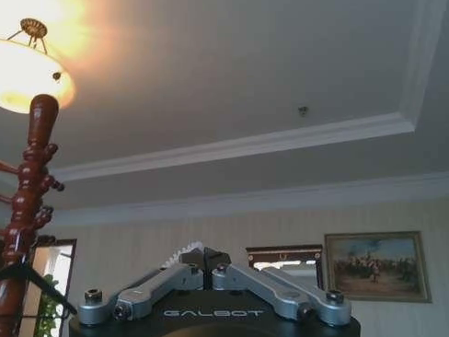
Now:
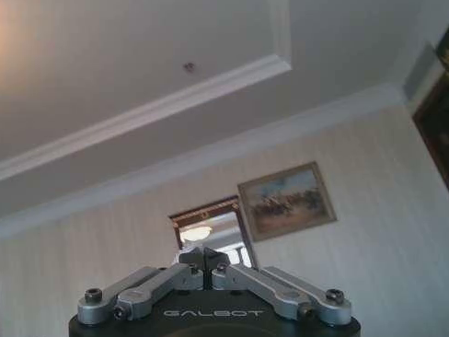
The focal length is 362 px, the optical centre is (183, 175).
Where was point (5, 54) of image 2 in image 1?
[135, 73]
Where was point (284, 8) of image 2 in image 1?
[423, 72]
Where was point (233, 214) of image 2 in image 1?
[313, 263]
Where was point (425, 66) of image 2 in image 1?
out of view
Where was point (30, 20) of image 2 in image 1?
[165, 48]
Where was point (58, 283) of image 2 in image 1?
[126, 281]
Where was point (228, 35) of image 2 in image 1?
[352, 87]
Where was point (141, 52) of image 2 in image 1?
[259, 89]
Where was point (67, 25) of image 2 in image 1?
[197, 56]
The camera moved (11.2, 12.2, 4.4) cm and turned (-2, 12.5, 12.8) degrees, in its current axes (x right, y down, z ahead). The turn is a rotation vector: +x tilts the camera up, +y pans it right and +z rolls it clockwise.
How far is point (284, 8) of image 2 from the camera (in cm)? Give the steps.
Same point in image 1: (423, 72)
Lens distortion: small
Without the rotation = (423, 72) rotated by (2, -12.5, -12.8) degrees = (299, 31)
Shift in y = 31 - 8 = 23 px
Pixels from centre = 31 - 175 = -144 px
Depth = (focal length × move down - pixels from centre × move ahead) / shift = (362 × 12.2 - (-144) × 4.4) / 23 = (4416.4 - (-633.6)) / 23 = 5050 / 23 = 219.6 cm
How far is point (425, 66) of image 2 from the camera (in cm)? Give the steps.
Same point in image 1: out of view, so can't triangulate
Depth ≈ 285.4 cm
